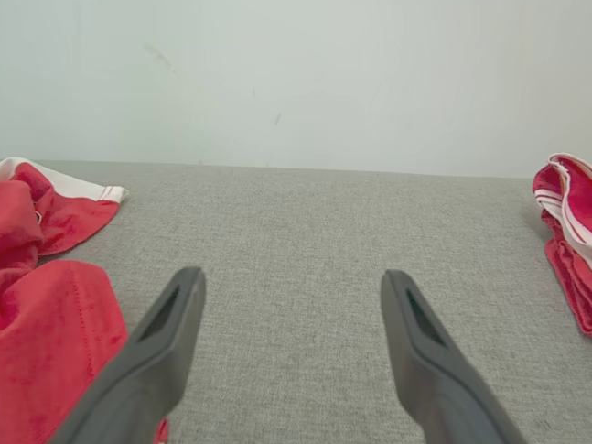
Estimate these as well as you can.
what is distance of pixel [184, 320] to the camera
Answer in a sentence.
In camera coordinates, pixel [184, 320] has a depth of 9.4 centimeters.

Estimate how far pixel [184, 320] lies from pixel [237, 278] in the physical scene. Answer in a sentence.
Between pixel [237, 278] and pixel [184, 320], the distance is 17.4 centimeters.

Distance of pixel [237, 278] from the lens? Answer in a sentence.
Looking through the camera, pixel [237, 278] is about 26.7 centimeters away.

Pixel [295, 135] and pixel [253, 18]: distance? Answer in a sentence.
As the crow flies, pixel [295, 135] to pixel [253, 18] is 15.3 centimeters.

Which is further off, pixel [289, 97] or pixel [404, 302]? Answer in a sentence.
When pixel [289, 97] and pixel [404, 302] are compared by camera distance, the farther is pixel [289, 97].

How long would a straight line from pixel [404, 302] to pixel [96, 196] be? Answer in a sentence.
The actual distance between pixel [404, 302] and pixel [96, 196] is close to 29.4 centimeters.

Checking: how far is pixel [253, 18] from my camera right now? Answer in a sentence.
From where the picture was taken, pixel [253, 18] is about 54.4 centimeters away.

